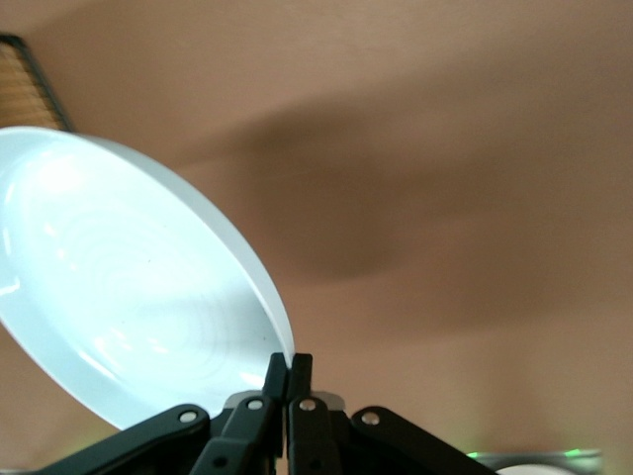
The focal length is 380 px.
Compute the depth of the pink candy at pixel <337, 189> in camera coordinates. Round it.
The camera can't see the pink candy from here.
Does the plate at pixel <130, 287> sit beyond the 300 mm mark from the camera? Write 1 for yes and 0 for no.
0
